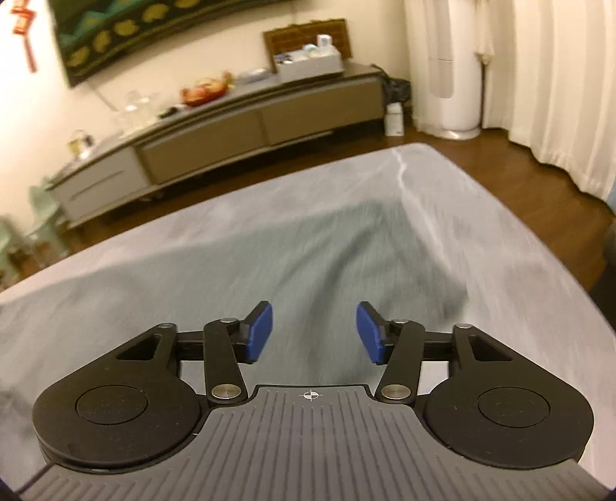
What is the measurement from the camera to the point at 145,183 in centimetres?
120.6

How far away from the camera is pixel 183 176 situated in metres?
1.218

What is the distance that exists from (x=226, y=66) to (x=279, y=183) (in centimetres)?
128.7

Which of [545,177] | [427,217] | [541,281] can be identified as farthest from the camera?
[545,177]

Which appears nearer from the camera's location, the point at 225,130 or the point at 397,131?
the point at 225,130

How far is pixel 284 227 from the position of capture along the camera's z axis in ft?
1.091

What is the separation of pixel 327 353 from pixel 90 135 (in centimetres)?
183.6

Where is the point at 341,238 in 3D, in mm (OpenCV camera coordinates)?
(30, -9, 303)

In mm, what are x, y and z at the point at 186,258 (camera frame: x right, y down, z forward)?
(-156, 13, 328)

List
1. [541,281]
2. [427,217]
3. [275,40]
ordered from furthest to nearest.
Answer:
[275,40], [427,217], [541,281]

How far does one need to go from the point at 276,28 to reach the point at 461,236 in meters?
1.497

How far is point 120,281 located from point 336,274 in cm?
28.8

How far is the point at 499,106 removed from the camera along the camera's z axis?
4.056 ft

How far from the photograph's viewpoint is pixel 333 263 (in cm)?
27.8

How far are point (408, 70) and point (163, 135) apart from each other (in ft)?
4.707

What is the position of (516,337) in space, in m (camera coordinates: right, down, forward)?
(0.164, 0.073, 0.181)

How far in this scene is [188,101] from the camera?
1.117 meters

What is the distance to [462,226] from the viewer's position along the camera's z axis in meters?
0.280

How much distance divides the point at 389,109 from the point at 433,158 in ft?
3.771

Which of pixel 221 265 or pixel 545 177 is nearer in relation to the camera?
pixel 221 265

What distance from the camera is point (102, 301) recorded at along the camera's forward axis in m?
0.300

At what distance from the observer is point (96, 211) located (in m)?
1.209

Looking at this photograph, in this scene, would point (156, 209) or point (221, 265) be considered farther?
point (156, 209)
